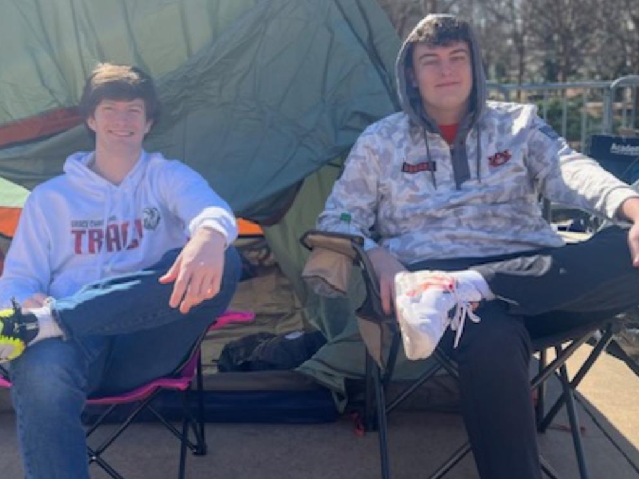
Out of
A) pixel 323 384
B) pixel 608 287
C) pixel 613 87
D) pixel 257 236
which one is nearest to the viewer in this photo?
pixel 608 287

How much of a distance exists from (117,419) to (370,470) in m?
0.94

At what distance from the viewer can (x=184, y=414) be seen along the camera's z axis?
2.48 metres

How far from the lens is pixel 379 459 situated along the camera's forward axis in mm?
2677

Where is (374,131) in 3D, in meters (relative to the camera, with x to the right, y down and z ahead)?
(0.18, -0.35, 2.57)

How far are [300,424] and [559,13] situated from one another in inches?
638

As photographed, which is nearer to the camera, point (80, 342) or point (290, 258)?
point (80, 342)

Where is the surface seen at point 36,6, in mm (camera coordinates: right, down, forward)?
(-1117, -918, 3134)

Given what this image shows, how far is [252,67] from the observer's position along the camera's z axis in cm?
310

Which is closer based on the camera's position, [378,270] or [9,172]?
[378,270]

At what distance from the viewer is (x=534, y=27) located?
1804 centimetres

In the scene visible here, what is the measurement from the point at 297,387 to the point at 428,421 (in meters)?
0.50

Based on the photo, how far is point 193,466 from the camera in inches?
104

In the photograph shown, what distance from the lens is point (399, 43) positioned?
128 inches

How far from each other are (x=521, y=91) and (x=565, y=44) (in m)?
10.7

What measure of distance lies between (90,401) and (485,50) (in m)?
18.7

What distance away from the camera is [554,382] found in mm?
3273

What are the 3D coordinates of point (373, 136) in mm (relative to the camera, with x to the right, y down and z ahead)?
(173, -330, 2550)

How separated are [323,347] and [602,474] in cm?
103

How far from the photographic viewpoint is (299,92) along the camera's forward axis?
3.11 meters

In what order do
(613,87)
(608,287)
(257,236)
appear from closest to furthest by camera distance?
(608,287), (257,236), (613,87)

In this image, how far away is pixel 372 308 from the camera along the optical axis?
220 centimetres

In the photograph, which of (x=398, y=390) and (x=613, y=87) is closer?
(x=398, y=390)
